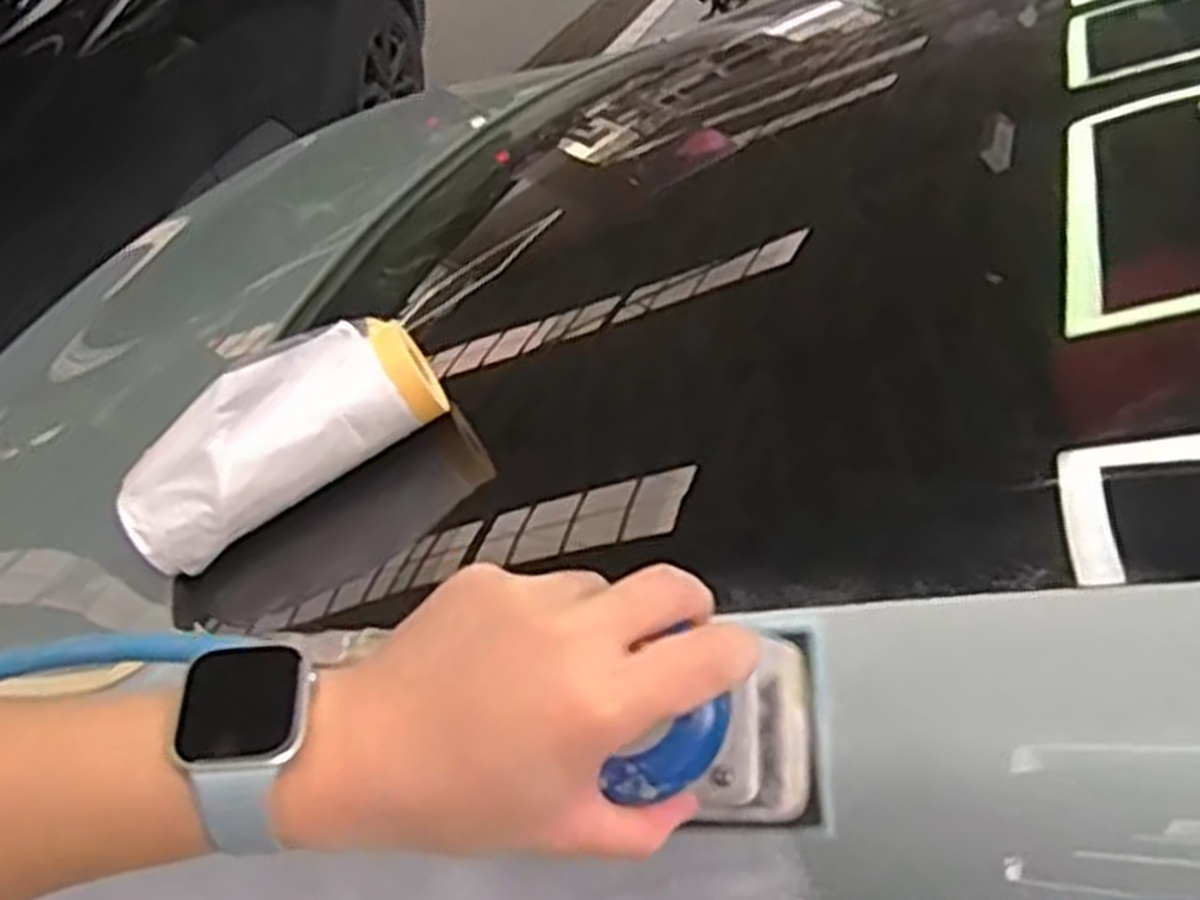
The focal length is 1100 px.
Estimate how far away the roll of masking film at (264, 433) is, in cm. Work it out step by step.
Edges: (125, 536), (417, 345)
True span ≈ 21.2 cm
Span in pixels = √((417 − 125)² + (536 − 345)²) = 349 px
Distance = focal length × true span ÷ span in pixels = 1100 × 21.2 ÷ 349 = 66.8 cm
